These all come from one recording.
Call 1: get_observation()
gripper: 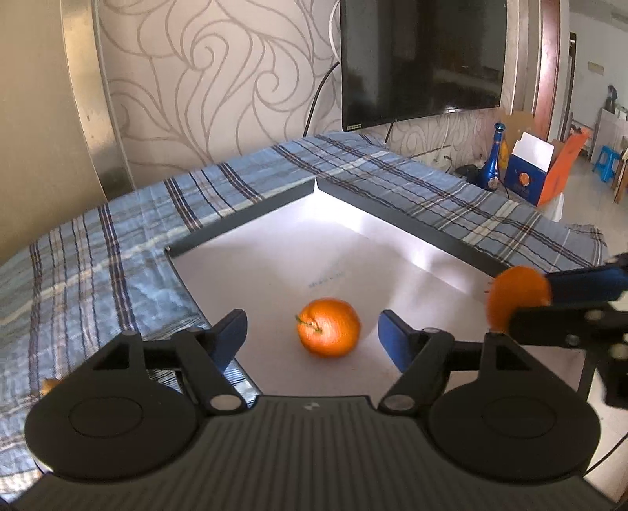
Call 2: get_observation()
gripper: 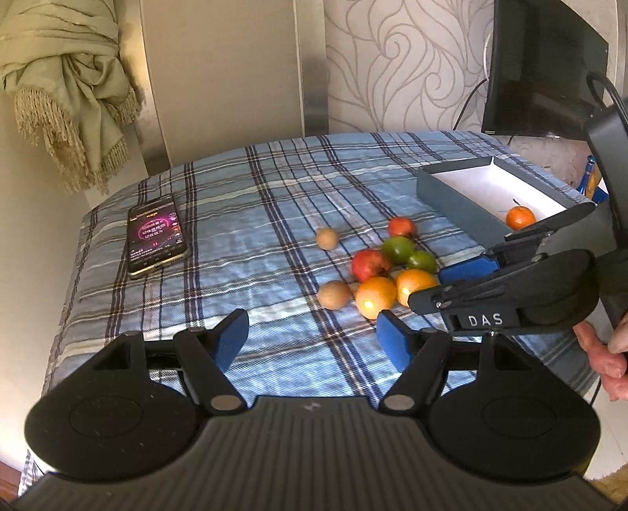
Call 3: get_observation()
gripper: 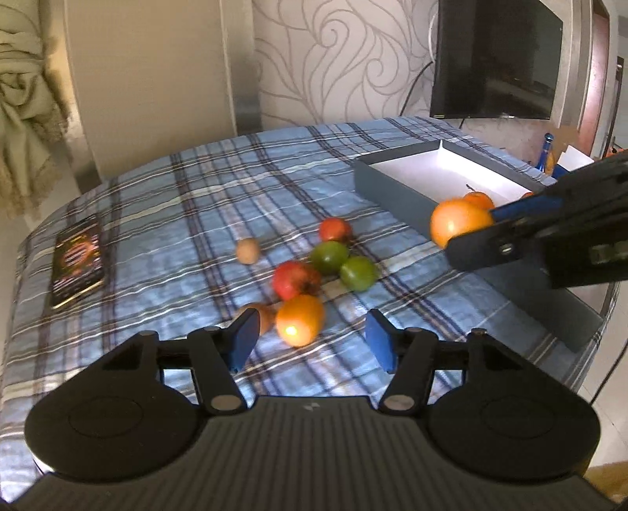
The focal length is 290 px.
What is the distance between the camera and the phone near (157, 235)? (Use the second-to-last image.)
33.0 cm.
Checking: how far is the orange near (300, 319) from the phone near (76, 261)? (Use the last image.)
Approximately 27.7 cm.
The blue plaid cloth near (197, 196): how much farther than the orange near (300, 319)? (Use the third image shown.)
Just about 17.6 cm.
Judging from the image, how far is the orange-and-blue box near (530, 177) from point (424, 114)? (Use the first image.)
Roughly 70.8 cm.
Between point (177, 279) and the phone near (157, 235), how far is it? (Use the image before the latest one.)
My estimate is 9.0 cm.
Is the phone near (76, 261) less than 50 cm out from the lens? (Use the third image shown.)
Yes.
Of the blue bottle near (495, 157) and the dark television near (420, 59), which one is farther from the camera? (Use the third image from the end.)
Probably the blue bottle.
